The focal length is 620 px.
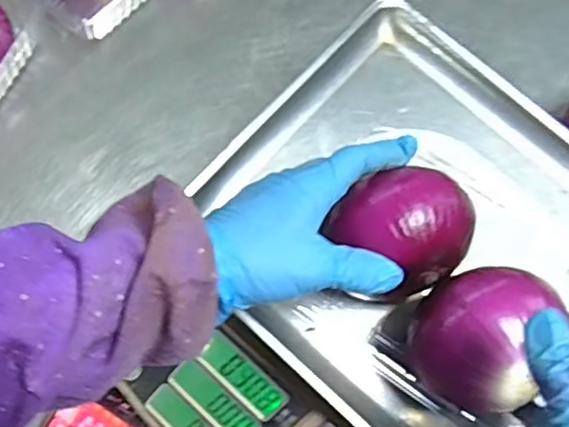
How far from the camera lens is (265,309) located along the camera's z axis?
404 millimetres

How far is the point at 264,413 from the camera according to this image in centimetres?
43.6

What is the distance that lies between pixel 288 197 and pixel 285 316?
0.354 feet

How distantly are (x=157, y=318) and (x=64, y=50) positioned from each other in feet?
1.203

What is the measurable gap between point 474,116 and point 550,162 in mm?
59

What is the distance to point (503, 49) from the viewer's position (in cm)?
64.3

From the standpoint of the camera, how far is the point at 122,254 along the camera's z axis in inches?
11.00

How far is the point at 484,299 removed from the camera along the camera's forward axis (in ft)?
1.193

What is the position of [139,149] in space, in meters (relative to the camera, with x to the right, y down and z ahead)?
(-0.131, -0.057, 0.548)

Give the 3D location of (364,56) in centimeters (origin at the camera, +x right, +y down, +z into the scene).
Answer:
(5.2, -10.8, 47.8)

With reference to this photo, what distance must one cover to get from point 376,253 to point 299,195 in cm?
5.8

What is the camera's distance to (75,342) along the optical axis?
264mm

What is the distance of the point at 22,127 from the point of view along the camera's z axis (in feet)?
1.765

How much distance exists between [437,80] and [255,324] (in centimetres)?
22.2

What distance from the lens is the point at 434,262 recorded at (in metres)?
0.371

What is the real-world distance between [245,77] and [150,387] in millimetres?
300

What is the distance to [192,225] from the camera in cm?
29.1

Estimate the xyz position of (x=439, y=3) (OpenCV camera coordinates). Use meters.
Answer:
(0.135, -0.190, 0.647)

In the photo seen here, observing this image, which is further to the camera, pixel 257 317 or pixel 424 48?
pixel 424 48
